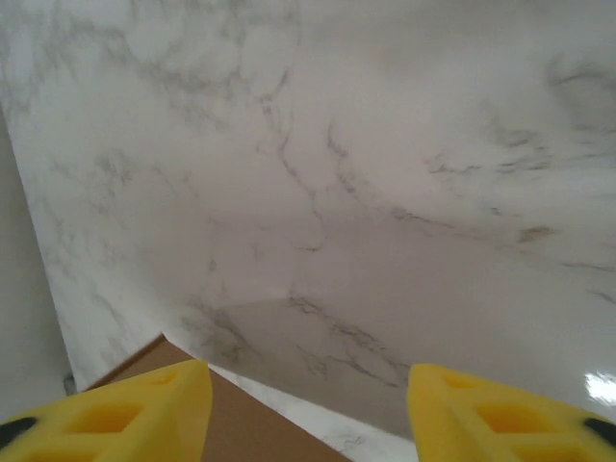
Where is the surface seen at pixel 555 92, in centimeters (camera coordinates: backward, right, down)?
(-13.5, 8.9, -5.1)

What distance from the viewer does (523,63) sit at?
0.139 meters

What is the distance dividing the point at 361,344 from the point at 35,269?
2.094 ft

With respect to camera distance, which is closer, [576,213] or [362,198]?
[576,213]

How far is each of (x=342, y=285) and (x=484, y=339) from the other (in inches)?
3.12

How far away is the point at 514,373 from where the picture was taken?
0.167 metres

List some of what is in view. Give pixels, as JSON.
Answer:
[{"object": "box", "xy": [241, 428]}]

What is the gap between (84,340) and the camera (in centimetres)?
55.9

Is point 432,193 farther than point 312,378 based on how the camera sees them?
No

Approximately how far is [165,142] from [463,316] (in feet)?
0.825

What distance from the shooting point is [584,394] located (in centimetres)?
15.1

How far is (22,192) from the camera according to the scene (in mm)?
607

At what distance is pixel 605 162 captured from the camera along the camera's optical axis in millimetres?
130

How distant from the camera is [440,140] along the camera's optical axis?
16.5 cm

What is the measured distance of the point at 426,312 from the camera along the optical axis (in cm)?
18.8

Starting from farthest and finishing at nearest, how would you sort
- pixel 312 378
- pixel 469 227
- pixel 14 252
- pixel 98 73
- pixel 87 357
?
pixel 14 252
pixel 87 357
pixel 98 73
pixel 312 378
pixel 469 227

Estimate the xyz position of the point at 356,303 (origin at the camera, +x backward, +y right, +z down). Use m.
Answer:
(-0.215, 0.028, 0.039)

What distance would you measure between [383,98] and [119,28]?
0.824 feet
